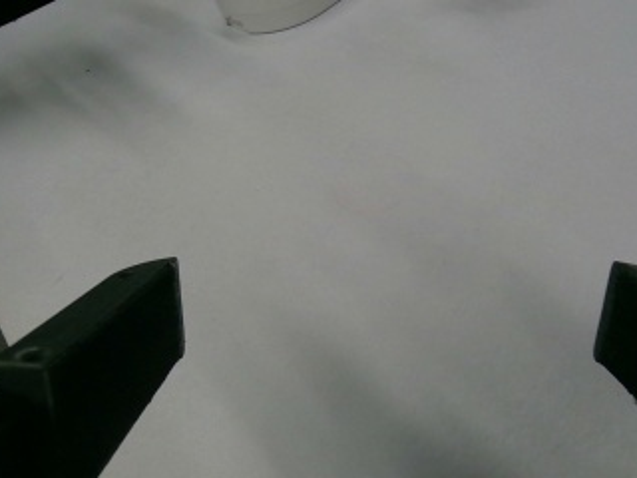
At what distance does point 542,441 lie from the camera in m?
0.13

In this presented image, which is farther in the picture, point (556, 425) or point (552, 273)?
point (552, 273)

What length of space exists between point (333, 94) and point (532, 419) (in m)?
0.20

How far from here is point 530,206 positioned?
17.6cm

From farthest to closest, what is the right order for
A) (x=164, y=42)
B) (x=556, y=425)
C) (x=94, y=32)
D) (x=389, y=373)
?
(x=94, y=32) → (x=164, y=42) → (x=389, y=373) → (x=556, y=425)

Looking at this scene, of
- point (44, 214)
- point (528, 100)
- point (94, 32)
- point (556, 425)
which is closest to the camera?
point (556, 425)

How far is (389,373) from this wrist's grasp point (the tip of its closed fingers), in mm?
58

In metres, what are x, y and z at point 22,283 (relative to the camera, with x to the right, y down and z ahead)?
(-0.151, 0.023, 0.229)

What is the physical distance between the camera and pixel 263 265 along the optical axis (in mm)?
195

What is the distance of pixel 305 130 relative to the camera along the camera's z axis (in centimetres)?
24.3

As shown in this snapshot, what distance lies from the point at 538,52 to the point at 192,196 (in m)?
0.20

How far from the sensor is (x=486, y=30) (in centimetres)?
25.4

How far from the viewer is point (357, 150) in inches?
8.77

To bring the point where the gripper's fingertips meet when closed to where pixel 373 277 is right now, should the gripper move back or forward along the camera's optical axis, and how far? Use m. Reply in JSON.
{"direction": "forward", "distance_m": 0.065}

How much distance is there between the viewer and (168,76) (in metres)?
0.32

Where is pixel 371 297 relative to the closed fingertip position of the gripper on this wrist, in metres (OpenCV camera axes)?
(0.006, 0.015, 0.060)

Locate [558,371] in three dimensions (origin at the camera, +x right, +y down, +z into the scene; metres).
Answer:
(0.079, 0.044, 0.138)

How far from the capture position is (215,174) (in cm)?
24.0

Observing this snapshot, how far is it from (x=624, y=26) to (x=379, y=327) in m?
0.22

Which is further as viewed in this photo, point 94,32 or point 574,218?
point 94,32

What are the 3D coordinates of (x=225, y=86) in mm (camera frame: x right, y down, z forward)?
(-61, -101, 289)

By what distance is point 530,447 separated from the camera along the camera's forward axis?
0.420 ft

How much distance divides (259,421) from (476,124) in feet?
0.55

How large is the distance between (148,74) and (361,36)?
0.524ft

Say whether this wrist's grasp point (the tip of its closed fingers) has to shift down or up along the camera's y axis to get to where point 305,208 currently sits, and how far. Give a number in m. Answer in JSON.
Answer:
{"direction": "up", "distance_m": 0.023}

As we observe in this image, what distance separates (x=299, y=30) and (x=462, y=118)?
0.15 meters

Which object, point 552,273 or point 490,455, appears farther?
point 552,273
